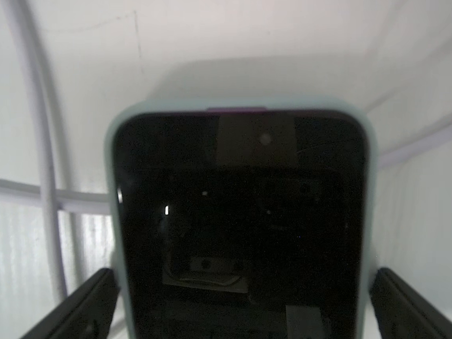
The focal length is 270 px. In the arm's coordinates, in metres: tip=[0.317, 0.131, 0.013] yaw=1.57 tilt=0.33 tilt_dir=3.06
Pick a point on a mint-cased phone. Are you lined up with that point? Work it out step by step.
Mint-cased phone: at (239, 225)
Where the gripper would land: (244, 281)
Gap right in the picture ≈ -0.002 m
Gap up in the picture ≈ 0.025 m
Picture right, in the arm's axes = (cos(yaw), sin(yaw)) = (cos(1.57), sin(1.57)) = (0.001, 1.000)
Picture up, in the arm's axes = (-sin(yaw), cos(yaw)) = (-1.000, 0.001)
Move = gap right × picture right + gap up × picture up = -0.002 × (0.001, 1.000) + 0.025 × (-1.000, 0.001) = (-0.025, -0.002) m
Goal = tip + move = (0.317, 0.131) + (-0.025, -0.002) = (0.292, 0.129) m
Distance to move = √((-0.025)² + (-0.002)²) = 0.025 m
Lined up (within 0.02 m)? 0.025 ≥ 0.02, so no
